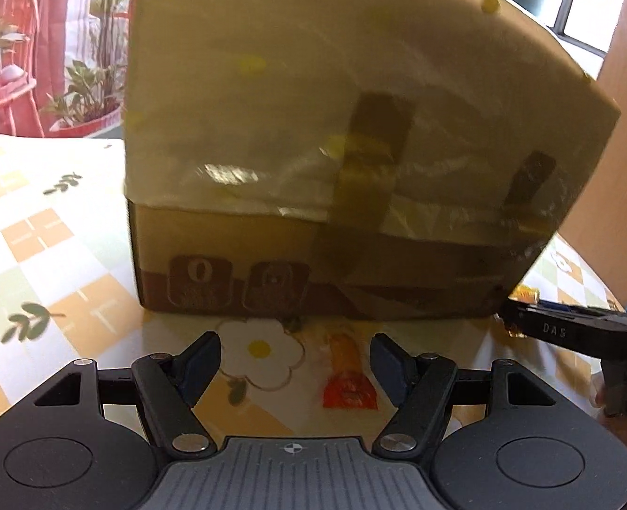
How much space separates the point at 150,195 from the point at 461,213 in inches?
6.53

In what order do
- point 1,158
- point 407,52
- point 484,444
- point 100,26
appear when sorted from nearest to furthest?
1. point 484,444
2. point 407,52
3. point 1,158
4. point 100,26

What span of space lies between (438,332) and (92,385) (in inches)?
9.72

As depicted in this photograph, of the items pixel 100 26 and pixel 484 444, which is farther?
pixel 100 26

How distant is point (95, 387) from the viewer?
0.07m

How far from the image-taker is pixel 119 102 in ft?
3.29

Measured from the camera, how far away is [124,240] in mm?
242

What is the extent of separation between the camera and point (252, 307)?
21.5 cm

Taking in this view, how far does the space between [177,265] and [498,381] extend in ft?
0.53

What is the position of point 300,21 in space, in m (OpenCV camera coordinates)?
(-0.003, -0.085, 0.107)

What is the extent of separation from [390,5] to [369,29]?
0.01 m

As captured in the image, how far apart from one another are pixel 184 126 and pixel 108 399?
104 millimetres

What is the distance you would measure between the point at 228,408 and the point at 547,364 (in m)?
0.28

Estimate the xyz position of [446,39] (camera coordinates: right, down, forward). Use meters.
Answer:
(0.057, -0.090, 0.119)

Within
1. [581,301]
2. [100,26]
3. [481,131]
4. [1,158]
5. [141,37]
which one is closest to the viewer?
[141,37]

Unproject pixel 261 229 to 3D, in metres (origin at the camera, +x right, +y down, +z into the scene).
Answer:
(-0.026, -0.013, 0.171)

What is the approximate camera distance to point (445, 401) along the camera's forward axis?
7.7cm

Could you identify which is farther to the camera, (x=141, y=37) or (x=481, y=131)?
(x=481, y=131)

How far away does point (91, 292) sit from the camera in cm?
20.0

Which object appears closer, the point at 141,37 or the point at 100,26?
the point at 141,37

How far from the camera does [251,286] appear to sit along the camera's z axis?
0.20 m

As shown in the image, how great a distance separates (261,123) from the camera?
13.4 cm

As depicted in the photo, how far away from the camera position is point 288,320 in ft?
0.76
